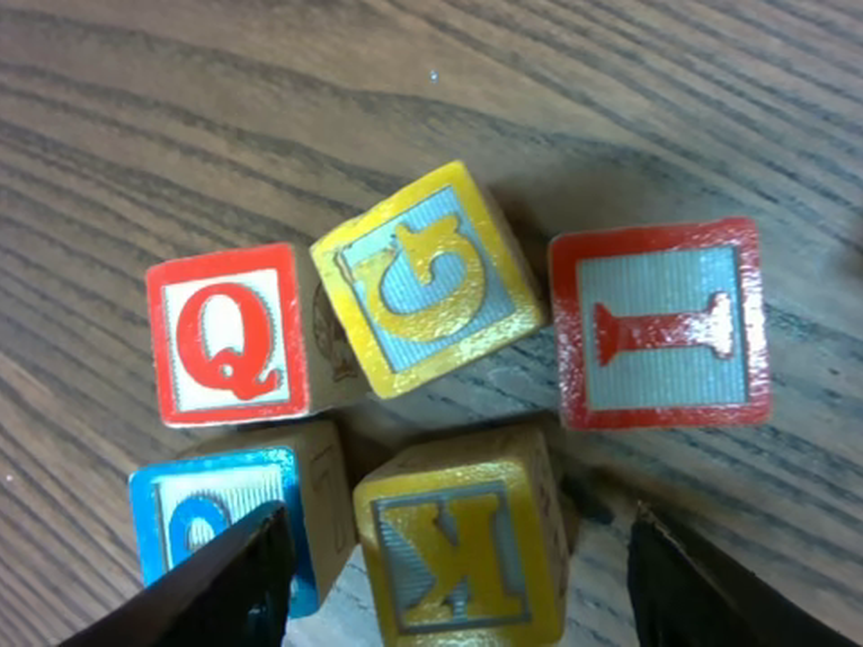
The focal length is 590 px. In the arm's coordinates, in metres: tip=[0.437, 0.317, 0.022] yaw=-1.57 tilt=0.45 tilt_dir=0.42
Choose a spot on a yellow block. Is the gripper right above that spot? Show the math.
Yellow block: at (425, 275)
Where the gripper would land: (457, 535)
Gap right in the picture ≈ -0.005 m
Gap up in the picture ≈ 0.042 m
Picture right, in the arm's axes = (cos(yaw), sin(yaw)) = (cos(-1.57), sin(-1.57)) = (0.001, -1.000)
Picture up, in the arm's axes = (-sin(yaw), cos(yaw)) = (1.000, 0.001)
Move = gap right × picture right + gap up × picture up = -0.005 × (0.001, -1.000) + 0.042 × (1.000, 0.001) = (0.042, 0.005) m
New position = tip + move = (0.437, 0.317) + (0.042, 0.005) = (0.479, 0.322) m
Length of the move = √(0.042² + 0.005²) = 0.042 m
Lined up (within 0.02 m)? 0.042 ≥ 0.02, so no
